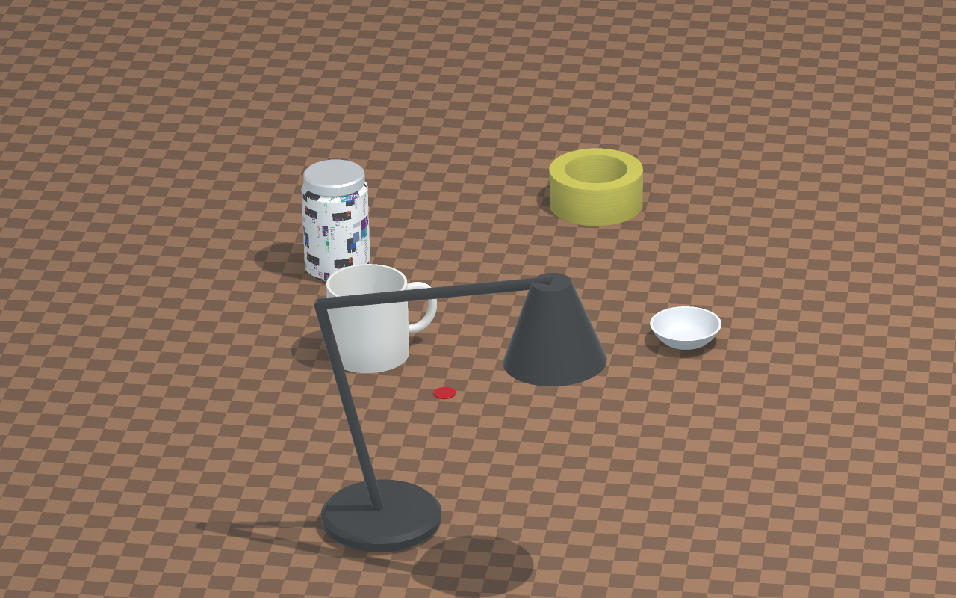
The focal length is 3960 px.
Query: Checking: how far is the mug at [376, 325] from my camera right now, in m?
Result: 4.42 m
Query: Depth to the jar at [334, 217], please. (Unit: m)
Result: 4.59 m
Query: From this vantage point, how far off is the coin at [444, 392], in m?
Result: 4.40 m
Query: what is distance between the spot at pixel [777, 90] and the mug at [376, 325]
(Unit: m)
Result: 0.87 m
